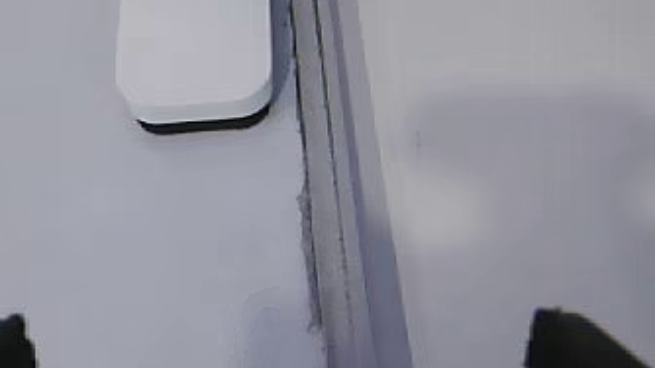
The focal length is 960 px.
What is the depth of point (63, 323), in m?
0.344
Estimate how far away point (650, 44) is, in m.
0.404
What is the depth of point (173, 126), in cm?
38.8
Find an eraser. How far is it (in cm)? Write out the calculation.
Pixel: (197, 4)
Opposite edges: (120, 3), (271, 3)
Span in the image = 271 - 120 = 151 px
Real span: about 6.4 cm
Distance = focal length * real span / span in the image = 960 * 6.4 / 151 = 40.7 cm
